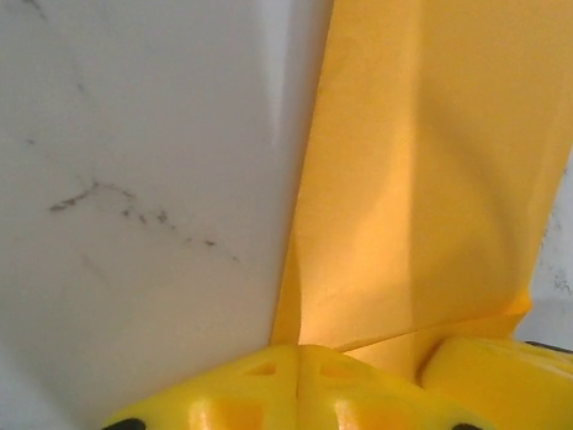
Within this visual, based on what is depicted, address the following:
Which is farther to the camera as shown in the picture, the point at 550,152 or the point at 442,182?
the point at 550,152

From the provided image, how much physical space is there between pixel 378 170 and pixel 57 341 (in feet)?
0.197

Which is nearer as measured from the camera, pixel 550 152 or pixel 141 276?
pixel 141 276

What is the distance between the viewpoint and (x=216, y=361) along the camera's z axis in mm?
81

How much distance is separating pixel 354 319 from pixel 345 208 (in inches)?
0.99

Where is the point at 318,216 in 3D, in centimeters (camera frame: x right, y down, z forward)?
(0.6, 0.0, 8.5)

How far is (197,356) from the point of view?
0.079 meters

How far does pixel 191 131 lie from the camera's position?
0.219 feet

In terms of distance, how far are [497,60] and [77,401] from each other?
0.102 meters

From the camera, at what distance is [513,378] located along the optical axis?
10.5cm

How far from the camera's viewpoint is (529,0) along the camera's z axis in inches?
4.08

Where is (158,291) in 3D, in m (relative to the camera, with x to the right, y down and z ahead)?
(-0.019, 0.011, 0.071)

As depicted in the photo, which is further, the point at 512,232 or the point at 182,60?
the point at 512,232

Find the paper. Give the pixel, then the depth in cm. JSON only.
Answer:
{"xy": [442, 137], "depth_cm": 9.9}

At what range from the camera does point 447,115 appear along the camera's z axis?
0.098 metres

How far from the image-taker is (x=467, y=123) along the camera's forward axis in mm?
103

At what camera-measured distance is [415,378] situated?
119 mm
